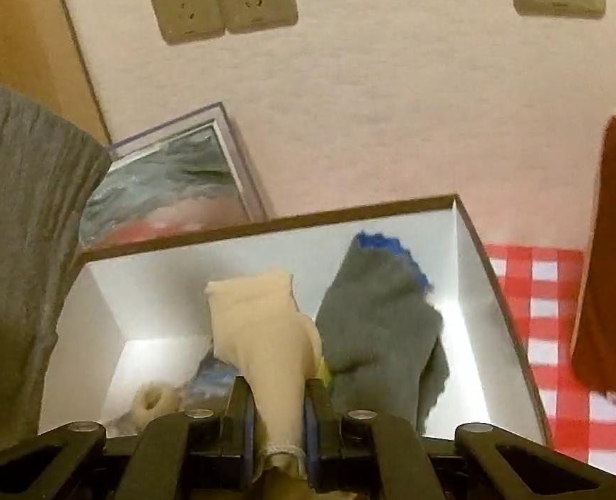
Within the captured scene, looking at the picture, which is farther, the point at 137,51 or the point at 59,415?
the point at 137,51

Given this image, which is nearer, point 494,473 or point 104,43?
point 494,473

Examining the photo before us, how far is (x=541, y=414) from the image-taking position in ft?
0.787

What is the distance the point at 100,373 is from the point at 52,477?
0.429 m

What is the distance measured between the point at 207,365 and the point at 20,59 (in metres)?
0.420

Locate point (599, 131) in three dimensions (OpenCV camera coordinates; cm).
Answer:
(28.0, -11.4, 44.3)

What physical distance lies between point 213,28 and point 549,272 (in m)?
0.434

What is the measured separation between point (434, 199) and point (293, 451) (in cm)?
34.3

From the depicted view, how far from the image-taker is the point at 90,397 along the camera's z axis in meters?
0.432

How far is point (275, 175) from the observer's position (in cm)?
62.1

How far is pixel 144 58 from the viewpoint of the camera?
590 mm

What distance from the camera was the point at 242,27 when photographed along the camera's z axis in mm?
522

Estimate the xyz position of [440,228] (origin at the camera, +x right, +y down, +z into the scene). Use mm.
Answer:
(112, -19, 437)

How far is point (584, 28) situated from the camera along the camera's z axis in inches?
15.61

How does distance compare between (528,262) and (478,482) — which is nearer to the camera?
(478,482)

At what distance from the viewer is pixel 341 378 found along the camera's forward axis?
0.391m

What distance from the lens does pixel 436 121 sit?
0.509 metres

